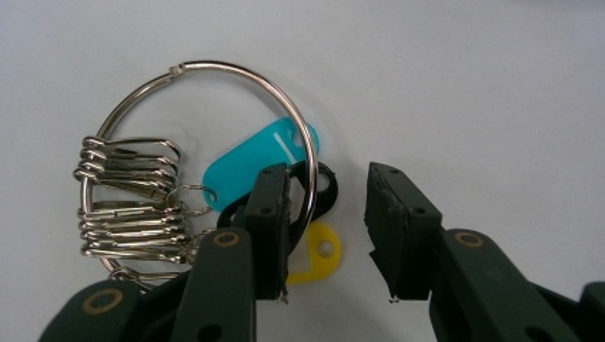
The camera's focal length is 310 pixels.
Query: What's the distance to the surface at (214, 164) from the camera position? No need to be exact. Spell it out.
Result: Twelve centimetres
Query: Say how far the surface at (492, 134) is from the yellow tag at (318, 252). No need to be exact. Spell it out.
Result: Eight centimetres
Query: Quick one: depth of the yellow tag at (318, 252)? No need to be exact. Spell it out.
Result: Twelve centimetres
